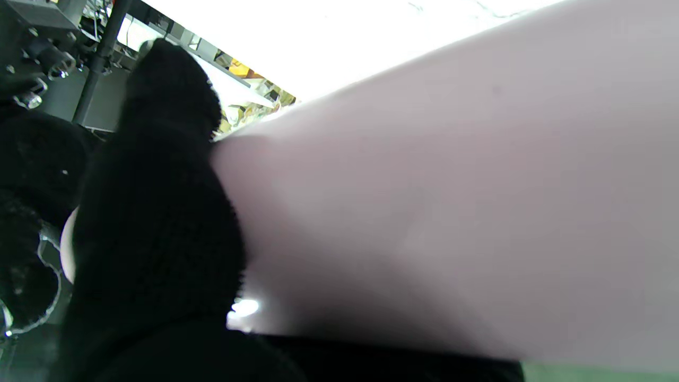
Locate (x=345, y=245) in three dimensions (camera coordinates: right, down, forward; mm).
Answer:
(3, 9, 61)

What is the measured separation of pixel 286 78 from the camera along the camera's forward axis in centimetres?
73.8

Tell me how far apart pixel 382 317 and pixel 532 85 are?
5.2 cm

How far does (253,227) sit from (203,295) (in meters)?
0.018

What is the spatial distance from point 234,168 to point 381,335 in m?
0.050

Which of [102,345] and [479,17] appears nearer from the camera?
[102,345]

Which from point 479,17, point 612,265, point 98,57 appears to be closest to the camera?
point 612,265

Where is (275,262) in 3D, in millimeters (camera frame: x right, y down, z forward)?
(-13, 14, 68)

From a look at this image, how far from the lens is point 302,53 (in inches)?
19.84

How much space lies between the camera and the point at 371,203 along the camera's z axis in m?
0.058

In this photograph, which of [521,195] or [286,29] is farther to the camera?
[286,29]

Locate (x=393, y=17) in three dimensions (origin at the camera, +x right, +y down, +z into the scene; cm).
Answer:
(5.7, -17.7, 27.6)

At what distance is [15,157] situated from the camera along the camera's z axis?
0.531 ft

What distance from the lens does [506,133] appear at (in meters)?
0.049

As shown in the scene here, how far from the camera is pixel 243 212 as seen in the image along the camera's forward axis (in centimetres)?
6.7

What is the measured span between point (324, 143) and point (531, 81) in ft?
0.124

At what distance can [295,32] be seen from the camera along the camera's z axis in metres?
0.423

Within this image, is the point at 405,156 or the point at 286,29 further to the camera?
the point at 286,29

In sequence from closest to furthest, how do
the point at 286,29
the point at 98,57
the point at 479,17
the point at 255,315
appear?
the point at 255,315 < the point at 479,17 < the point at 286,29 < the point at 98,57

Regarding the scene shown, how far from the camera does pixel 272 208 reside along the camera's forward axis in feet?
0.211

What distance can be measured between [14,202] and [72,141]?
46 mm

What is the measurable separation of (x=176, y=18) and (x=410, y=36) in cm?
64.8

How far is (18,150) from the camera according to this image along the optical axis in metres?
0.162
